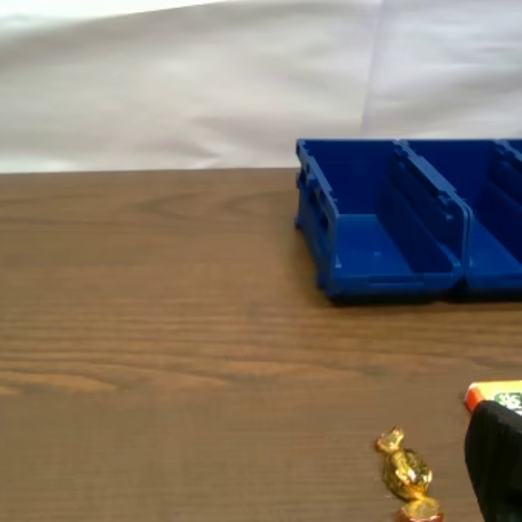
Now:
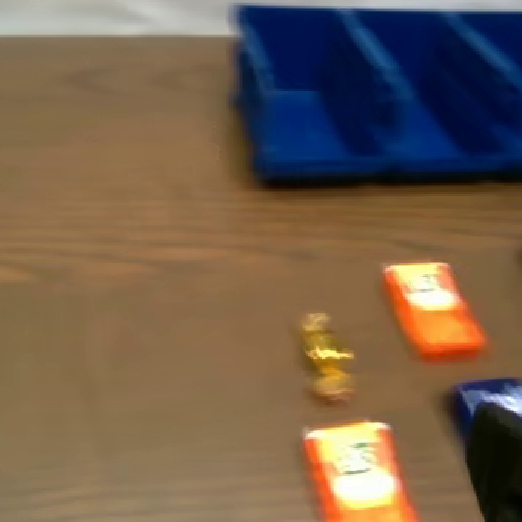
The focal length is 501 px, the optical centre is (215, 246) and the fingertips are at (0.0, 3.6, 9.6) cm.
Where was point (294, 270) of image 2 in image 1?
[368, 386]
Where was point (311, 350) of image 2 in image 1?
[394, 471]
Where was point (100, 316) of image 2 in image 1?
[176, 428]
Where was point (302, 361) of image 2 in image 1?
[385, 483]
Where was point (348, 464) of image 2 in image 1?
out of view
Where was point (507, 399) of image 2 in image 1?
out of view
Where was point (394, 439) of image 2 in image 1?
out of view
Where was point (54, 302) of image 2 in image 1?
[131, 413]
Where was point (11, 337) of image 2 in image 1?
[89, 447]
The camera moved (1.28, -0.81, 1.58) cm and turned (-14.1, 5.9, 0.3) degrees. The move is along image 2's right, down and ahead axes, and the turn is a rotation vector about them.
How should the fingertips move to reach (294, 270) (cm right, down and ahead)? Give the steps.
In image 1: (368, 386)
Lens distortion: small
With the camera's turn undone = (368, 386) rotated by (14.1, -5.9, -0.3) degrees = (309, 257)
Parallax in x = 309 - 294 = 15 px
Pixels from centre = 309 - 215 = 94 px
Depth = (focal length * move right - pixels from centre * move ahead) / parallax = (501 * 1.28 - 94 * 1.58) / 15 = (641.28 - 148.52) / 15 = 492.76 / 15 = 32.9 cm
Right of the camera = (x - centre x) * depth / focal length = (294 - 215) * 32.9 / 501 = 5.2 cm
Down from the camera = (y - centre y) * depth / focal length = (270 - 246) * 32.9 / 501 = 1.6 cm
Offset = (right, down, depth) - fingertips = (5.2, 1.6, 32.9) - (0.0, 3.6, 9.6) = (5.2, -2.0, 23.3) cm
Between the fingers? no
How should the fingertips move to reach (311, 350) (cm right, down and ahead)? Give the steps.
In image 1: (394, 471)
Lens distortion: small, but the point shifts too little to triangulate reliably
Depth ~ 28.0 cm
Right of the camera = (x - centre x) * depth / focal length = (311 - 215) * 28.0 / 501 = 5.4 cm
Down from the camera = (y - centre y) * depth / focal length = (350 - 246) * 28.0 / 501 = 5.8 cm
Offset = (right, down, depth) - fingertips = (5.4, 5.8, 28.0) - (0.0, 3.6, 9.6) = (5.4, 2.2, 18.4) cm
Between the fingers? no
